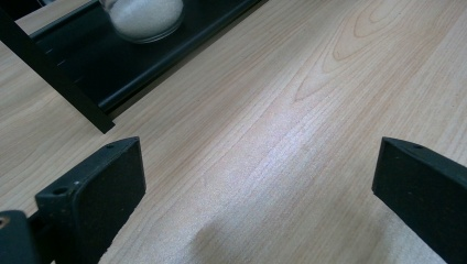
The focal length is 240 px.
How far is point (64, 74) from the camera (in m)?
0.135
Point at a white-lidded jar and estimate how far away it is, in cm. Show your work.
Pixel: (147, 19)
Edges: (111, 21), (181, 21)
Size in the image = 181 - 111 = 70 px
Actual size ≈ 5.7 cm
Distance = focal length * actual size / size in the image = 240 * 5.7 / 70 = 19.5 cm
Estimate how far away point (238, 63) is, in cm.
18.5
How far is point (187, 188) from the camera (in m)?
0.129
